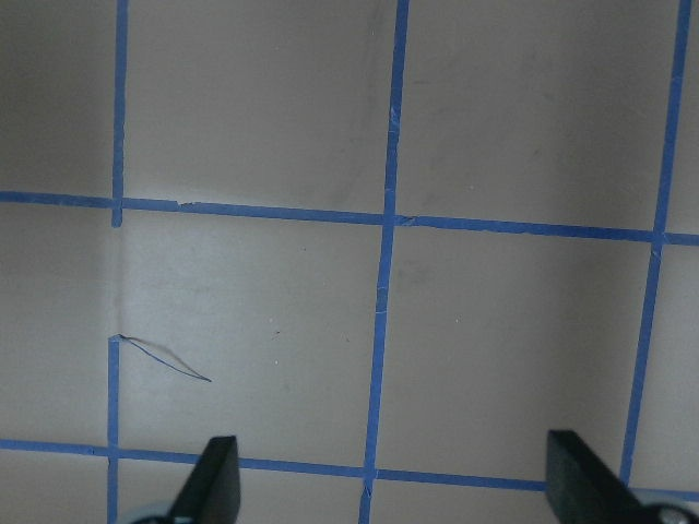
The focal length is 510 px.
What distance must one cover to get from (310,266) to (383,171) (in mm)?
107

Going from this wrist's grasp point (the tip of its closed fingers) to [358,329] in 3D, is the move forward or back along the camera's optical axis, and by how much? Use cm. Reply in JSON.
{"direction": "forward", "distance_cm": 30.5}

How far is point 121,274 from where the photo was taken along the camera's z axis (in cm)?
46.6

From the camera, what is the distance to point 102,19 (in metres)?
0.441

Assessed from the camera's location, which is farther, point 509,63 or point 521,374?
point 521,374

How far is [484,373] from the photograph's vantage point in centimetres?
46.6

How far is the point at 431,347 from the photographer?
0.465m

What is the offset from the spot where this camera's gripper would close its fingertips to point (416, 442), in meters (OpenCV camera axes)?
(0.049, 0.112, 0.315)

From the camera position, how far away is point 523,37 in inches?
17.00

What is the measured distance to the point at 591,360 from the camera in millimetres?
461

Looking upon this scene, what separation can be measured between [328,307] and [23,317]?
0.286 meters

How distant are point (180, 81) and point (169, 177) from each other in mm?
84

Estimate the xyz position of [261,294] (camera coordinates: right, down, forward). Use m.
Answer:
(-0.082, 0.029, 0.464)

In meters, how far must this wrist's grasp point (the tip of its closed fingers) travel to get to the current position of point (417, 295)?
0.305

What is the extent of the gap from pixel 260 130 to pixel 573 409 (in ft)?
1.250

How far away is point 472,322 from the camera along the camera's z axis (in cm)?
46.1

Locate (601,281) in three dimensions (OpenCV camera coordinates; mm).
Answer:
(223, 17, 453)

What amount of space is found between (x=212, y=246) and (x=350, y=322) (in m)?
0.143

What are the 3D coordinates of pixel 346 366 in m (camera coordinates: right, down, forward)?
(-0.005, 0.096, 0.469)

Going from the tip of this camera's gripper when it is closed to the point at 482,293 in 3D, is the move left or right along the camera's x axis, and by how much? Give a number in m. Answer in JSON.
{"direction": "right", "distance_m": 0.106}

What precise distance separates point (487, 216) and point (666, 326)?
0.191 meters

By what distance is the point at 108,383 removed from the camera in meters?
0.478

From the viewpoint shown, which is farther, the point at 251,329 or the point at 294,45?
the point at 251,329

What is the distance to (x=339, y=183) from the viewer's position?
451 mm
